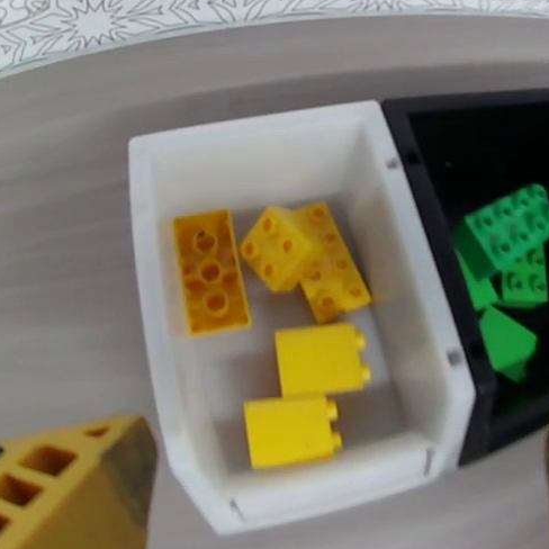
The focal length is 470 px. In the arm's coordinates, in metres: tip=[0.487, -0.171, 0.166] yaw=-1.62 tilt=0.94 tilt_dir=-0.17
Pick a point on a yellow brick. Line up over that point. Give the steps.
Yellow brick: at (289, 431)
Where the gripper would land: (300, 440)
Offset right in the image ~ -0.005 m
Offset up in the image ~ 0.004 m
Image right, in the arm's axes = (cos(yaw), sin(yaw)) = (cos(-1.62), sin(-1.62)) = (-0.049, -0.999)
Image up, in the arm's axes = (-sin(yaw), cos(yaw)) = (0.999, -0.049)
Move = offset right * image right + offset up * image up = -0.005 * (-0.049, -0.999) + 0.004 * (0.999, -0.049) = (0.004, 0.005) m
Target = tip + move = (0.487, -0.171) + (0.004, 0.005) = (0.491, -0.166) m
Length of the move = sqrt(0.004**2 + 0.005**2) = 0.006 m
Already lined up (within 0.02 m)? 0.006 < 0.02, so yes
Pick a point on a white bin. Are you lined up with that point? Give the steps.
White bin: at (402, 425)
Where the gripper would land: (300, 440)
Offset right in the image ~ 0.058 m
Offset up in the image ~ 0.007 m
Image right, in the arm's axes = (cos(yaw), sin(yaw)) = (cos(-1.62), sin(-1.62)) = (-0.049, -0.999)
Image up, in the arm's axes = (-sin(yaw), cos(yaw)) = (0.999, -0.049)
Move = offset right * image right + offset up * image up = 0.058 * (-0.049, -0.999) + 0.007 * (0.999, -0.049) = (0.004, -0.058) m
Target = tip + move = (0.487, -0.171) + (0.004, -0.058) = (0.491, -0.229) m
Length of the move = sqrt(0.004**2 + (-0.058)**2) = 0.058 m
Lined up (within 0.02 m)? 0.058 >= 0.02, so no
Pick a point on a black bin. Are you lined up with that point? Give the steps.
Black bin: at (467, 147)
Where the gripper would land: (300, 440)
Offset right in the image ~ 0.091 m
Offset up in the image ~ 0.159 m
Image right, in the arm's axes = (cos(yaw), sin(yaw)) = (cos(-1.62), sin(-1.62)) = (-0.049, -0.999)
Image up, in the arm's axes = (-sin(yaw), cos(yaw)) = (0.999, -0.049)
Move = offset right * image right + offset up * image up = 0.091 * (-0.049, -0.999) + 0.159 * (0.999, -0.049) = (0.154, -0.099) m
Target = tip + move = (0.487, -0.171) + (0.154, -0.099) = (0.641, -0.270) m
Length of the move = sqrt(0.154**2 + (-0.099)**2) = 0.183 m
Lined up (within 0.02 m)? 0.183 >= 0.02, so no
